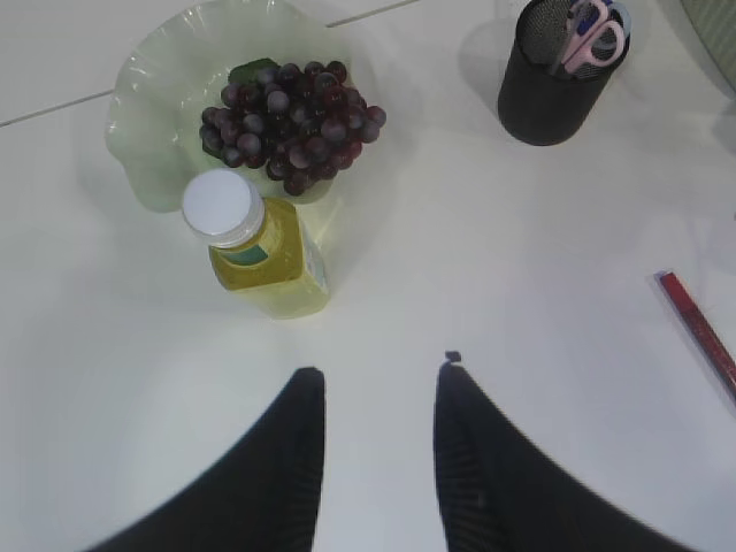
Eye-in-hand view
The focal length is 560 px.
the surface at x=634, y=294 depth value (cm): 46.6
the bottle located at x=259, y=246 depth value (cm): 33.2
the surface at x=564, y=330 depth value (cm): 46.3
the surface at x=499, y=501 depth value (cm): 7.2
